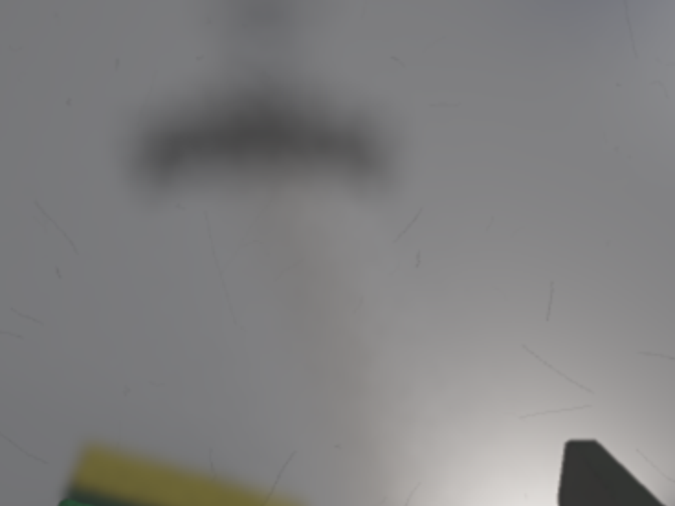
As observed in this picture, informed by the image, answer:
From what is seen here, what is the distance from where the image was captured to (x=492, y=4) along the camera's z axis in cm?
20.6

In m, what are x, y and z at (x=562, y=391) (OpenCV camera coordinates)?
(0.071, 0.044, 0.246)

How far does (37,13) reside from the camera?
0.194 m

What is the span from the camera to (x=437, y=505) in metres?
0.255

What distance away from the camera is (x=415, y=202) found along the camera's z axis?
22.1cm

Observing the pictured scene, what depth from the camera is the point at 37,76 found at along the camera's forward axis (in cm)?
19.9

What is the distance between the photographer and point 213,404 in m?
0.236

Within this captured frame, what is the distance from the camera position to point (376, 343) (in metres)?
0.235

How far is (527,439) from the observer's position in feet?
0.821

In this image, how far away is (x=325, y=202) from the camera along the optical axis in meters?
0.219
